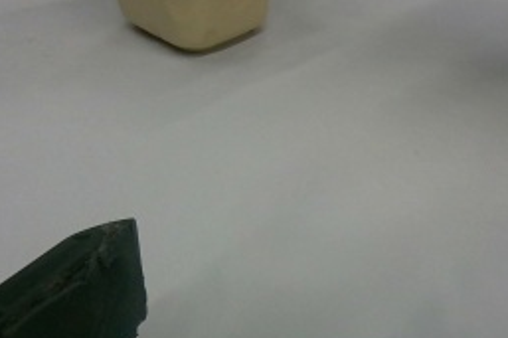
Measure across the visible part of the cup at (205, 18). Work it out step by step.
Physical size ≈ 9.3 cm
Edge pixels: (125, 18), (265, 18)
Apparent size = 265 − 125 = 140 px
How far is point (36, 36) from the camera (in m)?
0.28
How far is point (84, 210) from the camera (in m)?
0.18
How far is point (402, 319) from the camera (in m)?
0.17
